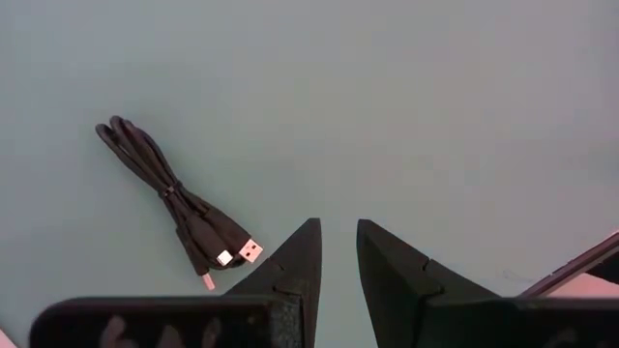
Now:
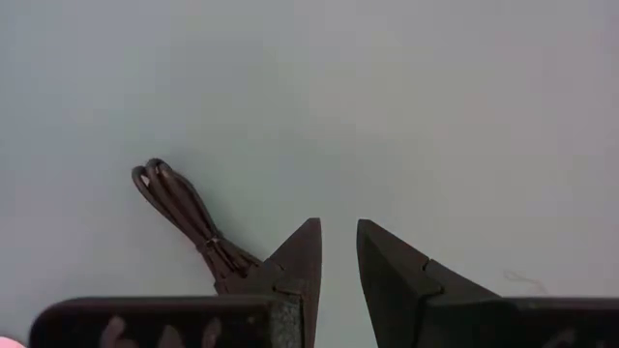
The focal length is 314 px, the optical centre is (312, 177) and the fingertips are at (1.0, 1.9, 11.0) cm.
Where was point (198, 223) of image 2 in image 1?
[159, 172]
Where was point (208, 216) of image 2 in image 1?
[168, 167]
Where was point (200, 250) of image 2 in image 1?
[162, 197]
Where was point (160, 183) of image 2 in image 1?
[125, 135]
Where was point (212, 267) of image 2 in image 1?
[172, 211]
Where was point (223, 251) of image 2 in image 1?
[183, 197]
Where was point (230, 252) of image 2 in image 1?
[190, 199]
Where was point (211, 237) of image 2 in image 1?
[171, 184]
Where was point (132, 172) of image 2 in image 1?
[95, 128]
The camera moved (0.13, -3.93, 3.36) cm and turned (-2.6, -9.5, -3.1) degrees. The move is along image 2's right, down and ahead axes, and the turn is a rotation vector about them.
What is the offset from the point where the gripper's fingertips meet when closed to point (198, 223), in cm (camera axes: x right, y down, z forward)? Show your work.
Same point in image 1: (159, 172)
Lens distortion: small
Corrected for the turn = (159, 172) rotated by (2.6, 9.5, 3.1) degrees = (220, 152)
Parallax in y = 152 - 223 = -71 px
Pixels from centre = 152 - 177 = -25 px
Depth = (focal length * move down - pixels from centre * move ahead) / parallax = (314 * (-3.93) - (-25) * 3.36) / (-71) = (-1234.02 - (-84)) / (-71) = -1150.02 / (-71) = 16.2 cm
Right of the camera = (x - centre x) * depth / focal length = (198 - 312) * 16.2 / 314 = -5.9 cm
Down from the camera = (y - centre y) * depth / focal length = (223 - 177) * 16.2 / 314 = 2.4 cm
Offset = (right, down, depth) - fingertips = (-5.9, 2.4, 16.2) - (1.0, 1.9, 11.0) = (-6.9, 0.5, 5.2) cm
Is that point where the fingertips would close? no
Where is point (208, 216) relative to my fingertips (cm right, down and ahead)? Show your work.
Same point in image 1: (168, 167)
Lens distortion: small
Corrected for the turn = (168, 167) rotated by (2.6, 9.5, 3.1) degrees = (228, 148)
Parallax in y = 148 - 216 = -68 px
Pixels from centre = 148 - 177 = -29 px
Depth = (focal length * move down - pixels from centre * move ahead) / parallax = (314 * (-3.93) - (-29) * 3.36) / (-68) = (-1234.02 - (-97.44)) / (-68) = -1136.58 / (-68) = 16.7 cm
Right of the camera = (x - centre x) * depth / focal length = (208 - 312) * 16.7 / 314 = -5.5 cm
Down from the camera = (y - centre y) * depth / focal length = (216 - 177) * 16.7 / 314 = 2.1 cm
Offset = (right, down, depth) - fingertips = (-5.5, 2.1, 16.7) - (1.0, 1.9, 11.0) = (-6.5, 0.2, 5.7) cm
Is that point where the fingertips would close? no
